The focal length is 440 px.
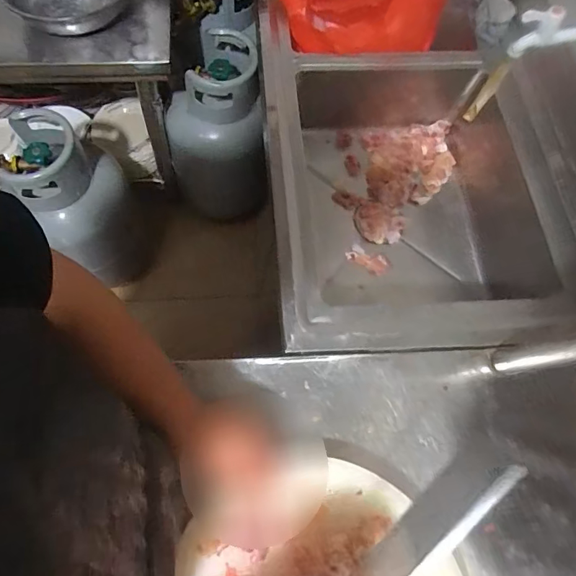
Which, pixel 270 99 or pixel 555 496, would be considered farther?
pixel 270 99

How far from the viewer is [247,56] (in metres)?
1.206

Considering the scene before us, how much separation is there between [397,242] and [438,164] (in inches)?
9.29

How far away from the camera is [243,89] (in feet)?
3.538

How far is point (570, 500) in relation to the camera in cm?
70.2

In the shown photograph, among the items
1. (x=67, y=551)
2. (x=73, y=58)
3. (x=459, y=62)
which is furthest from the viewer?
(x=459, y=62)

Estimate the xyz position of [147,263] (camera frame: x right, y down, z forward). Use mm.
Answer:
(-557, -104, 1707)

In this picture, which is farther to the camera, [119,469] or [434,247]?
[434,247]

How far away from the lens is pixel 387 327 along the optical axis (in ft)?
2.472

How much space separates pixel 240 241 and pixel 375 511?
1183mm

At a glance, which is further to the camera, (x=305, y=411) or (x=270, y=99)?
(x=270, y=99)

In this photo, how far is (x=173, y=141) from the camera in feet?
4.187

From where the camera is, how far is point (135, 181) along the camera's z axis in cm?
146.1

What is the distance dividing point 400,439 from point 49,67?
0.970m

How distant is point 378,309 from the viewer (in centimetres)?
76.9

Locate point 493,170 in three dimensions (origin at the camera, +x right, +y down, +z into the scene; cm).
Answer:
(49.0, -29.2, 110.7)

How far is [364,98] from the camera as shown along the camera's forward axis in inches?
43.45

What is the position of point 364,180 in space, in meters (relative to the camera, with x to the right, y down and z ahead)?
(0.188, -0.274, 1.113)

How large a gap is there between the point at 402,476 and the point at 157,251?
125.7 centimetres

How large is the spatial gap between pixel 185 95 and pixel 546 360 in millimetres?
994

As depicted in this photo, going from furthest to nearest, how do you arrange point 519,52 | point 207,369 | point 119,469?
point 519,52, point 207,369, point 119,469

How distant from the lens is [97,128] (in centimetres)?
136.6

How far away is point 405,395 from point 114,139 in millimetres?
1189
